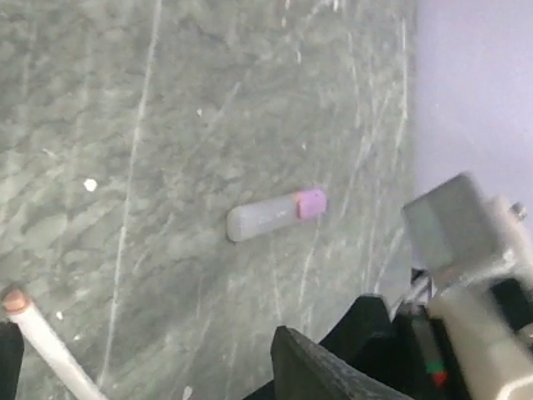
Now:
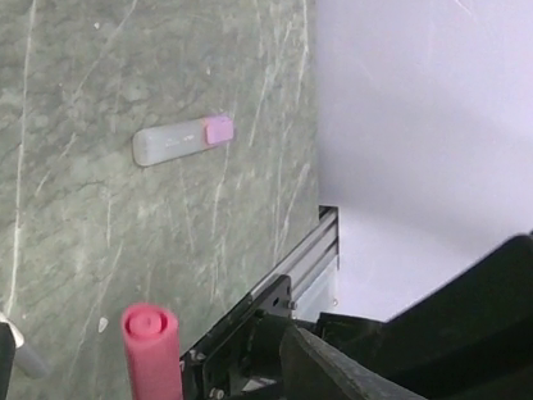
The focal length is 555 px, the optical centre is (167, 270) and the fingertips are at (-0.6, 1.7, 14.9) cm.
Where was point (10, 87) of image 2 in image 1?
[117, 175]
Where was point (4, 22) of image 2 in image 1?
[116, 117]
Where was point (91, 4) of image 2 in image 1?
[195, 93]
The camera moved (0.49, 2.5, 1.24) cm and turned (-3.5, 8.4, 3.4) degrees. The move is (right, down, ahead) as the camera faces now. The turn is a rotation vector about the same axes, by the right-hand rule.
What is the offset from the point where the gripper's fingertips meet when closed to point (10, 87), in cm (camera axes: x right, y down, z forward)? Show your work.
In image 1: (117, 175)
Lens distortion: small
Without the rotation = (117, 175) rotated by (3.5, -8.4, -3.4) degrees = (25, 143)
Parallax in y = 143 - 87 = 56 px
Pixels from centre = 143 - 270 = -127 px
Depth = (focal length * move down - pixels from centre * move ahead) / parallax = (555 * 2.5 - (-127) * 1.24) / 56 = (1387.5 - (-157.48)) / 56 = 1544.98 / 56 = 27.6 cm
Right of the camera = (x - centre x) * depth / focal length = (10 - 167) * 27.6 / 555 = -7.8 cm
Down from the camera = (y - centre y) * depth / focal length = (87 - 270) * 27.6 / 555 = -9.1 cm
Offset = (right, down, depth) - fingertips = (-7.8, -9.1, 27.6) - (-0.6, 1.7, 14.9) = (-7.2, -10.8, 12.7) cm
Would the fingertips close on that exact spot? no
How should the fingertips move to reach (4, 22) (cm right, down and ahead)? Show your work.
In image 1: (116, 117)
Lens distortion: small
Without the rotation = (116, 117) rotated by (3.5, -8.4, -3.4) degrees = (20, 81)
Parallax in y = 81 - 22 = 59 px
Pixels from centre = 81 - 270 = -189 px
Depth = (focal length * move down - pixels from centre * move ahead) / parallax = (555 * 2.5 - (-189) * 1.24) / 59 = (1387.5 - (-234.36)) / 59 = 1621.86 / 59 = 27.5 cm
Right of the camera: about -8.2 cm
Down from the camera: about -12.4 cm
Offset = (right, down, depth) - fingertips = (-8.2, -12.4, 27.5) - (-0.6, 1.7, 14.9) = (-7.6, -14.1, 12.6) cm
Would the fingertips close on that exact spot? no
